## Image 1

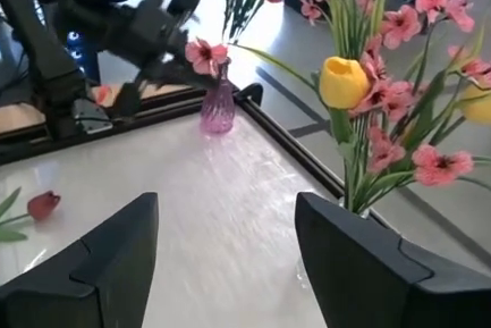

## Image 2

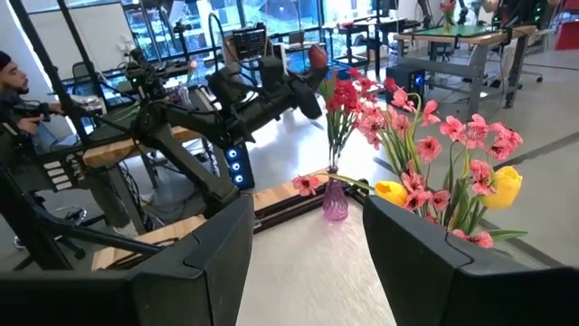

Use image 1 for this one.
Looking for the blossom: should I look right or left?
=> right
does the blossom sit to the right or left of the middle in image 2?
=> right
